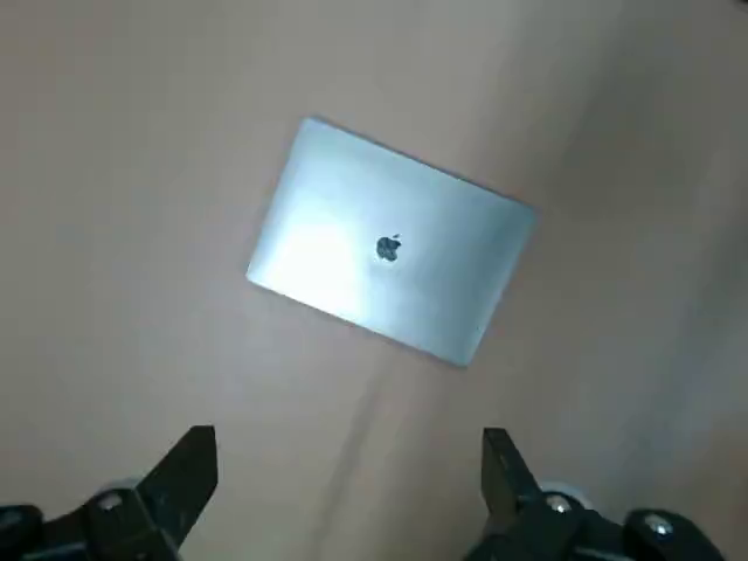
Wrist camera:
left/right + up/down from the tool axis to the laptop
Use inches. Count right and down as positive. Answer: [0.5, -2.1]
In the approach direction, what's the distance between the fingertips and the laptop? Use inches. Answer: 16.3
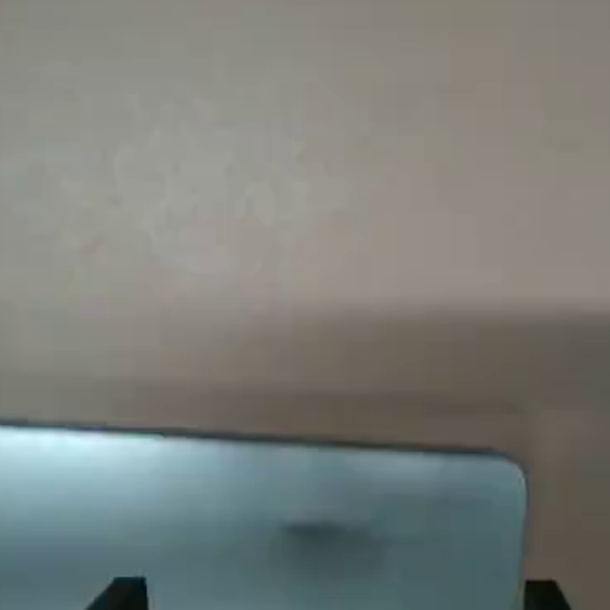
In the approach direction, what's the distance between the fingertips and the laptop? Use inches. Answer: 2.1
